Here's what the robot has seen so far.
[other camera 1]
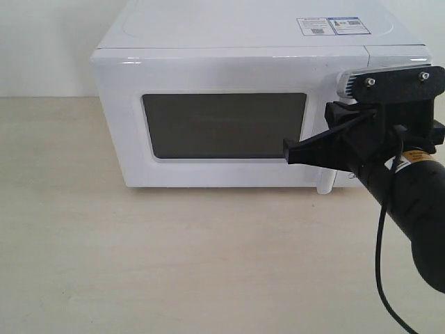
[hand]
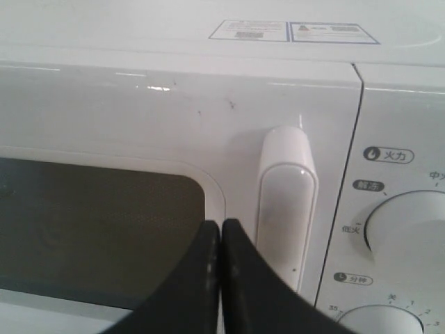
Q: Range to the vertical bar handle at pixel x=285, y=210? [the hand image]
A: 12.3 cm.
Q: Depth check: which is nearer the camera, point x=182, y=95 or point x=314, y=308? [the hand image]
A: Point x=314, y=308.
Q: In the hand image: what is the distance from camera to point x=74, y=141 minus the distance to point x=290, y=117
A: 2.5 cm.
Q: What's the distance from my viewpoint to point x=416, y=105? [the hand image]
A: 13.2 cm.
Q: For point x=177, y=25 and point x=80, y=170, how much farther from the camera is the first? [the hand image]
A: 4.6 cm.
